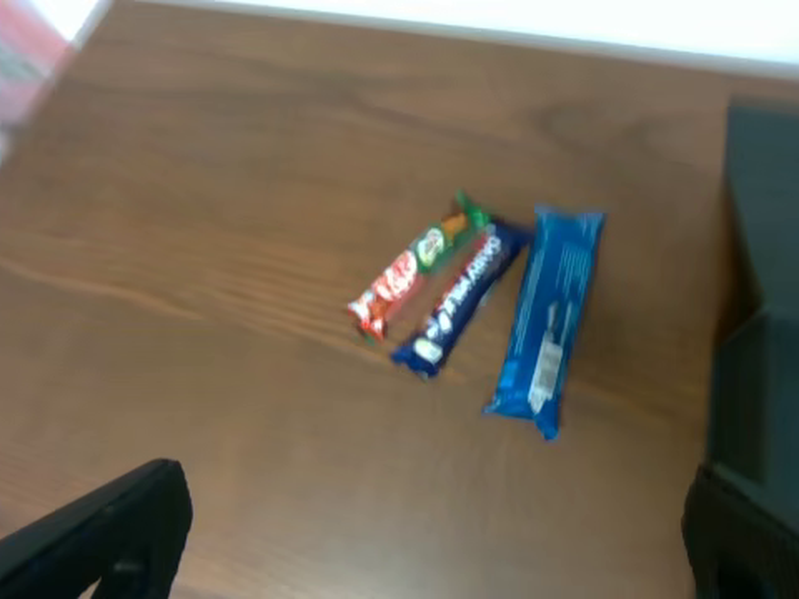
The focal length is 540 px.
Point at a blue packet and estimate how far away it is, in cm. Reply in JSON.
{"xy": [558, 273], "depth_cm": 38.9}
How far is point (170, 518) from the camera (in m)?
0.091
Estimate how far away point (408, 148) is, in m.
0.491
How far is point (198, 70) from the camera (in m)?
0.555
